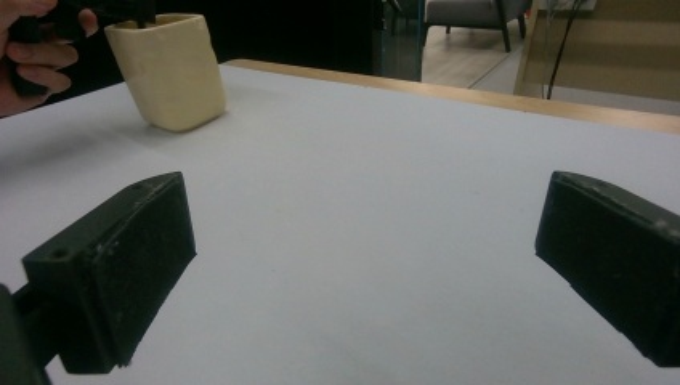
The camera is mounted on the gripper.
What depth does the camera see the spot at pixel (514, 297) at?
About 7.2 in.
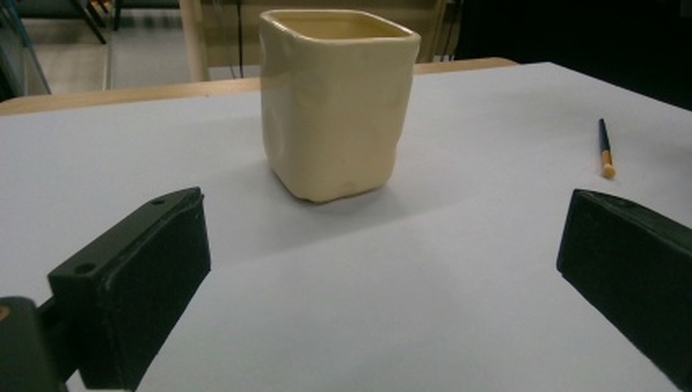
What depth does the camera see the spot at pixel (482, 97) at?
About 18.2 in.
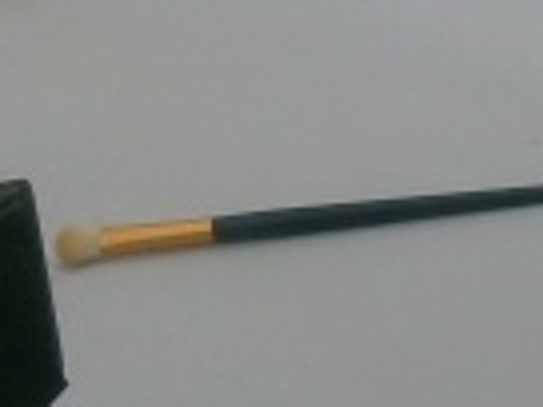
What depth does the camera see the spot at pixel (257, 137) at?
About 12.8 in.
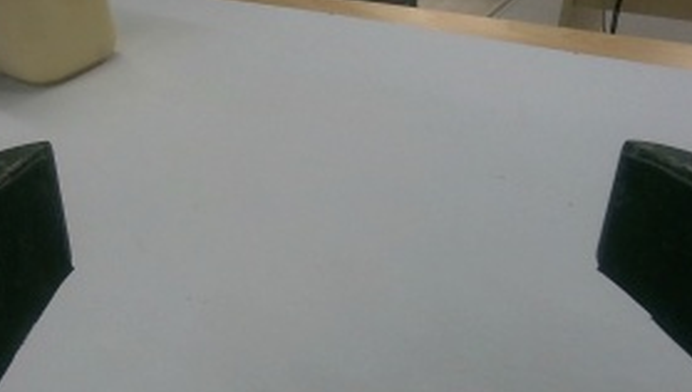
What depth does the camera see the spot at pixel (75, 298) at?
About 8.4 in.
